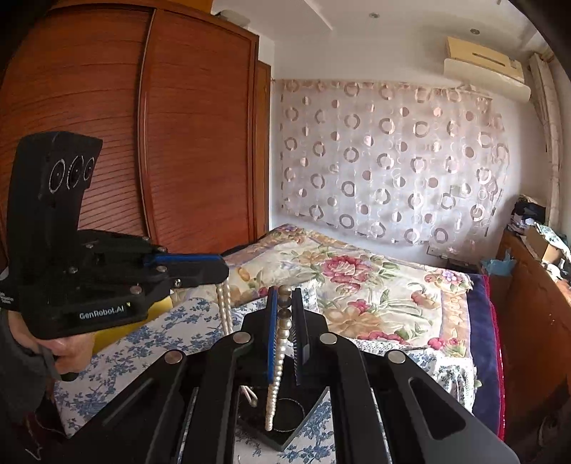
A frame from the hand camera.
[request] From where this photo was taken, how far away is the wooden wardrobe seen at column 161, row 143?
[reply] 77.3 cm
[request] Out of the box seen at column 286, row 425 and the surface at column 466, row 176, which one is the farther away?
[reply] the surface at column 466, row 176
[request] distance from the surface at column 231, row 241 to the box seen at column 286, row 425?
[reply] 119.4 cm
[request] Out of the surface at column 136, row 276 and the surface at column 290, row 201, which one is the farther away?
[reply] the surface at column 290, row 201
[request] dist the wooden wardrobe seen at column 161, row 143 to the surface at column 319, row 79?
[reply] 171.4 cm
